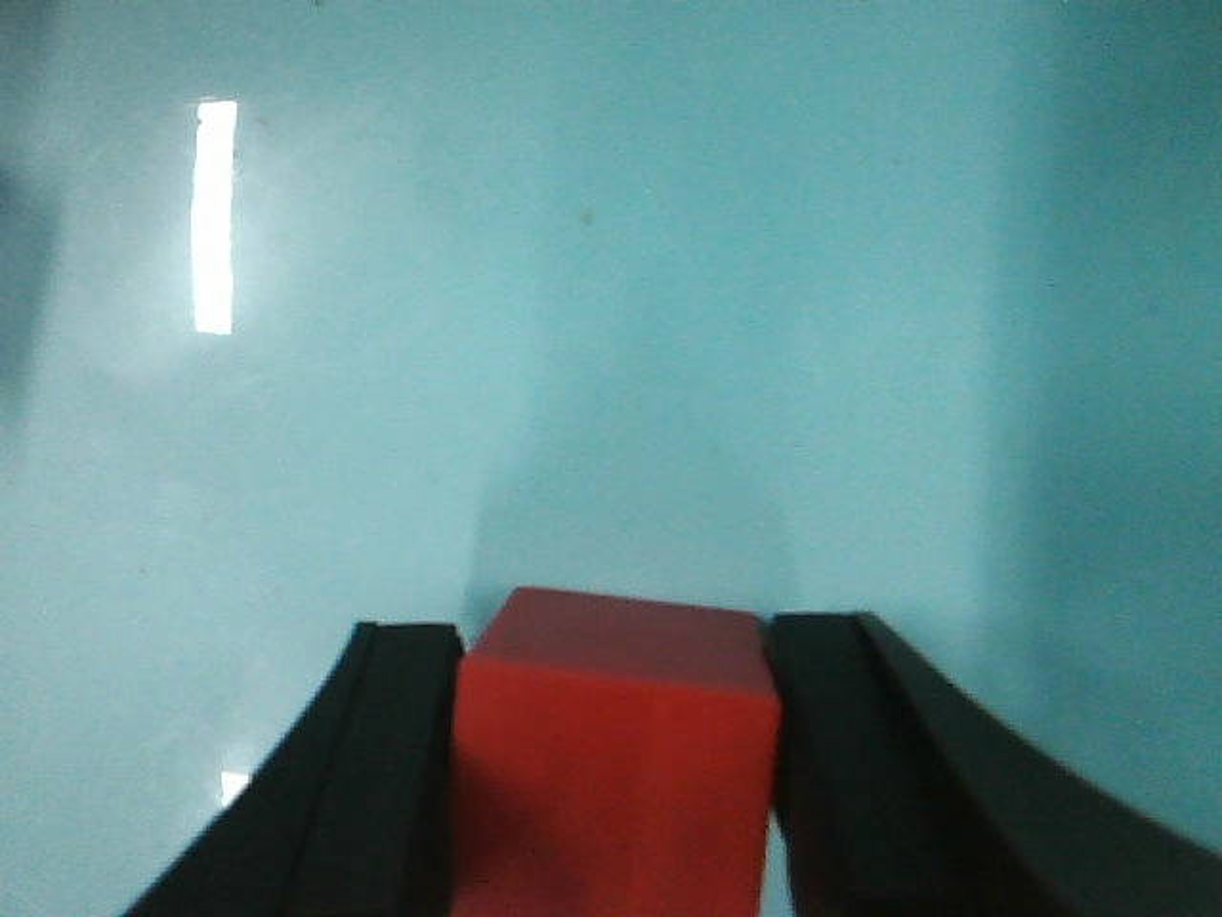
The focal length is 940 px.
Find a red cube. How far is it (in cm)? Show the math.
Location: (615, 765)
Opposite edges: (454, 751), (775, 759)
Size in the image = √((775 - 454)² + (759 - 751)²) = 321 px
Real size ≈ 3.3 cm
Depth = focal length · real size / size in the image = 940 · 3.3 / 321 = 9.7 cm
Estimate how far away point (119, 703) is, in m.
0.15
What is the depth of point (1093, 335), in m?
0.14
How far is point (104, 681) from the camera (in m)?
0.15
